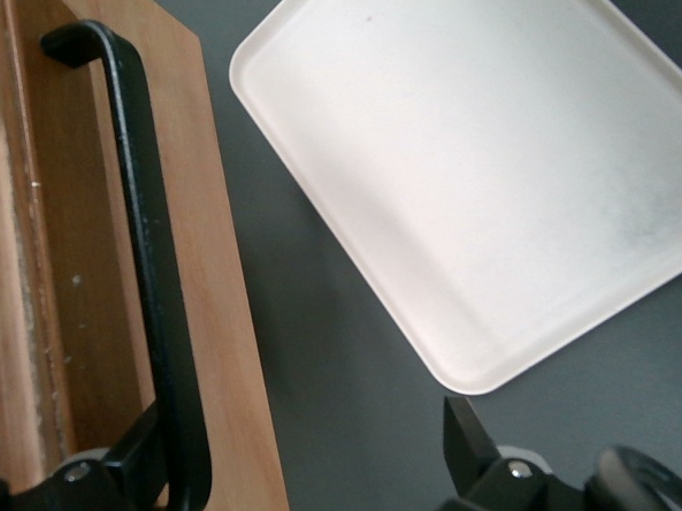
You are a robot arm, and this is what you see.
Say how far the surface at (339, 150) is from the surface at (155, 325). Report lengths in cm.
29.7 cm

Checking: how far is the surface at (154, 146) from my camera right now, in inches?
5.7 in

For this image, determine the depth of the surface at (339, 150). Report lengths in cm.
39.6 cm

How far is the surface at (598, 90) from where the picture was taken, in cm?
32.9 cm

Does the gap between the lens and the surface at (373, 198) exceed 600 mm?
No

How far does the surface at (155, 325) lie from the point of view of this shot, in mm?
127 mm

